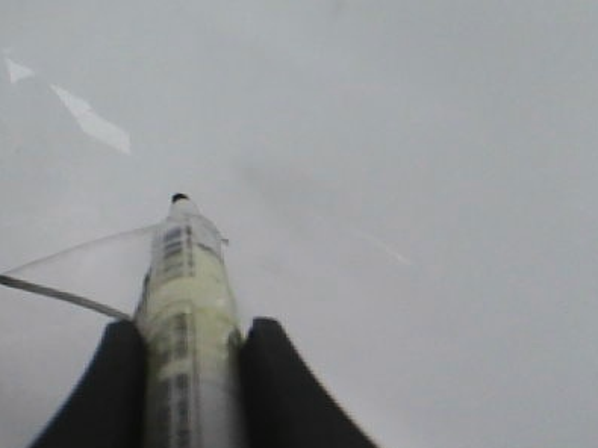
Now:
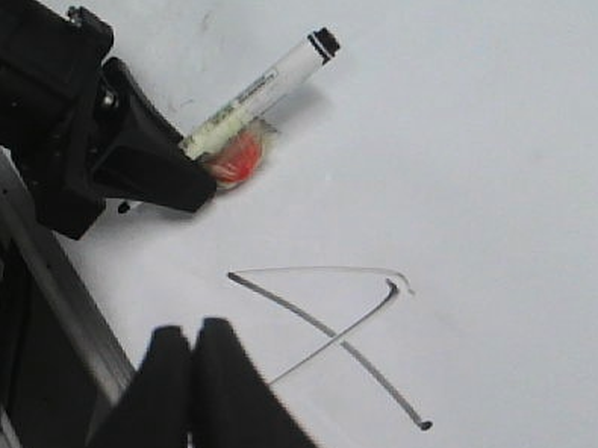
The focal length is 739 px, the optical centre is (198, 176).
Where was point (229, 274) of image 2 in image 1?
[2, 275]
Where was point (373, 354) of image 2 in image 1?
hidden
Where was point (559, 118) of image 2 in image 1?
out of view
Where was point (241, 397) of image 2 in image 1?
on the gripper
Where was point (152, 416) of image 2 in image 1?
on the gripper
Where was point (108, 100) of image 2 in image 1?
moved
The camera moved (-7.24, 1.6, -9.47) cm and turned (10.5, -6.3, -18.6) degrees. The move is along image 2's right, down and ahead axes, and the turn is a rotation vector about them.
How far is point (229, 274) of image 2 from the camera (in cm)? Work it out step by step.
Match in image 1: (2, 275)
Lens distortion: small
Without the rotation = (2, 275) rotated by (-10.5, 6.3, 18.6) degrees = (37, 355)
Parallax in x = 37 − 229 = -192 px
Pixels from centre = 37 − 198 = -161 px
Depth = (focal length × move right − pixels from centre × move ahead) / parallax = (739 × (-7.24) − (-161) × (-9.47)) / (-192) = (-5350.36 − 1524.67) / (-192) = -6875.03 / (-192) = 35.8 cm
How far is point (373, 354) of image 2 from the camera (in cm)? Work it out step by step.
Match in image 1: hidden, so can't triangulate
Depth ≈ 31.7 cm
